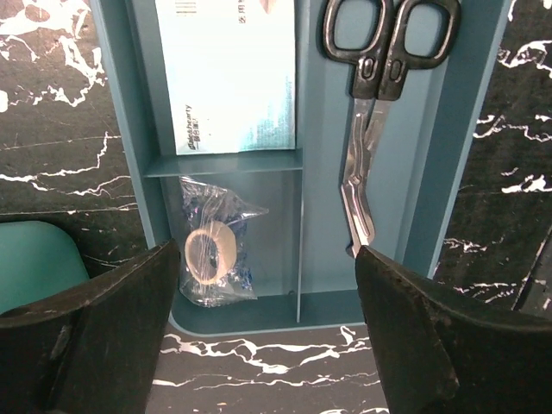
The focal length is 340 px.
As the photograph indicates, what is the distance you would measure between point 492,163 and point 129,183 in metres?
0.204

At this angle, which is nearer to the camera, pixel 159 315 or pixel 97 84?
pixel 159 315

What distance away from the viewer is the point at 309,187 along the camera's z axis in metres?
0.191

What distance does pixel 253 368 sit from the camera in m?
0.269

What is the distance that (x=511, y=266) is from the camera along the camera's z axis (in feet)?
0.772

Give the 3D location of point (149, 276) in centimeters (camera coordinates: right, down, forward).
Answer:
(-4.2, 2.3, 11.8)

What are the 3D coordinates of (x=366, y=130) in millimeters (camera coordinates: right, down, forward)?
(50, -40, 174)

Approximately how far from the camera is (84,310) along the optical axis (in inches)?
3.08

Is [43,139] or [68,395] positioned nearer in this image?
[68,395]

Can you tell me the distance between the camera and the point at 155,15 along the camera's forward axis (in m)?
0.139

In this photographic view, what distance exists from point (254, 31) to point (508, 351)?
0.141 metres

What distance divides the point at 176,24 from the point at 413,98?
0.384ft

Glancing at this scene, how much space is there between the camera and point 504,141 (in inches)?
7.34

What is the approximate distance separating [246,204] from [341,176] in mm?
56

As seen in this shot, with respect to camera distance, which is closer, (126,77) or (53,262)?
(126,77)

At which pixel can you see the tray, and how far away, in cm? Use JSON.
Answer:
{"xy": [324, 306], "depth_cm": 22.0}

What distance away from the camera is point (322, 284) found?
0.228 meters

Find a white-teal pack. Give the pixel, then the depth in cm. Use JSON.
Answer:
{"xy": [228, 74], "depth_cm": 15.2}

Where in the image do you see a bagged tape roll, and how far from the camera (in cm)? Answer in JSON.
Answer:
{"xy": [211, 252], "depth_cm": 19.2}

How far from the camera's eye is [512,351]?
0.053 m
